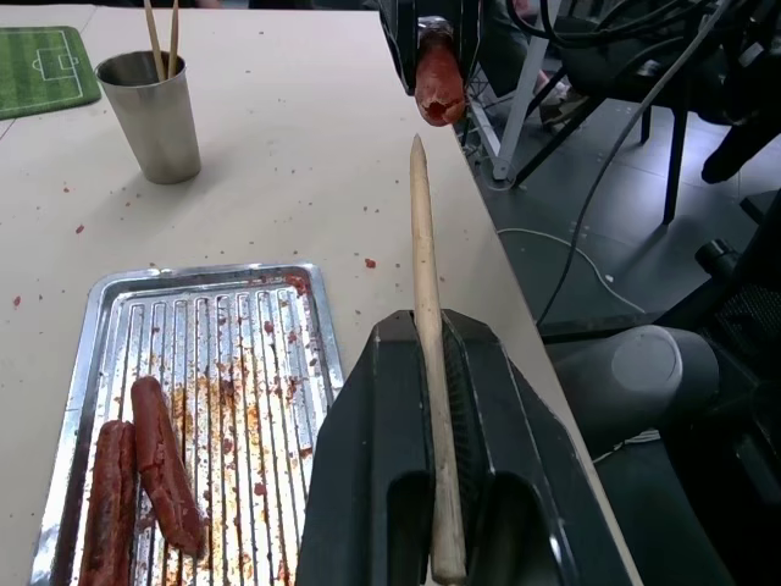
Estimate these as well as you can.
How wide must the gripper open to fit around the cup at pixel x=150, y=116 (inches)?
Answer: Looks like 2.1 inches.
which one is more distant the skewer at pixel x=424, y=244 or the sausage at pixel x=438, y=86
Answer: The sausage is the farther one.
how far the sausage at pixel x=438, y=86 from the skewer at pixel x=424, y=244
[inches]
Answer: Roughly 2.6 inches.
